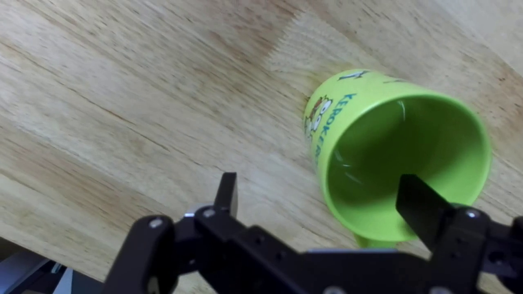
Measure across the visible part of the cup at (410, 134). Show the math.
True size ≈ 7.7 cm
Endpoints: (321, 189), (463, 103)
Size in pixels = √((463 - 321)² + (189 - 103)²) = 166 px
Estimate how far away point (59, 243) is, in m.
0.292
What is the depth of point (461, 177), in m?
0.166
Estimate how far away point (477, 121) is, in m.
0.140
